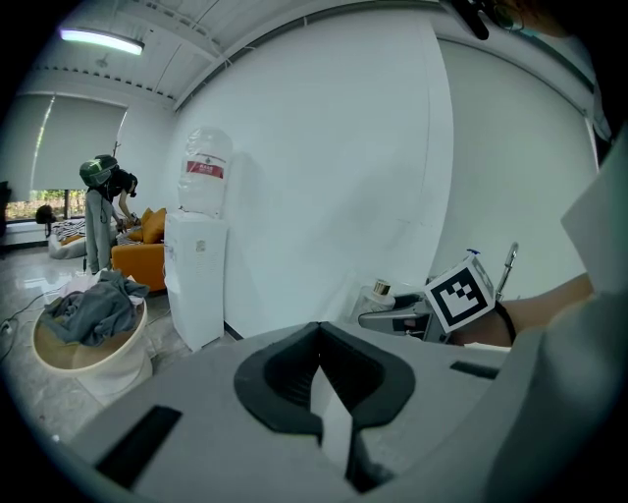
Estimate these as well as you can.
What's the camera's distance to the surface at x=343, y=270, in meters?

0.54

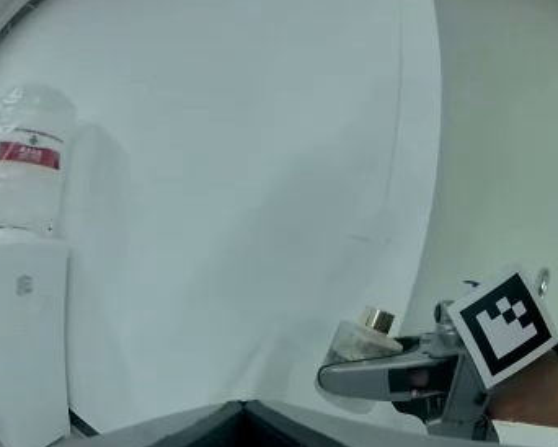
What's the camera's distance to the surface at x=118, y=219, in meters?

0.65

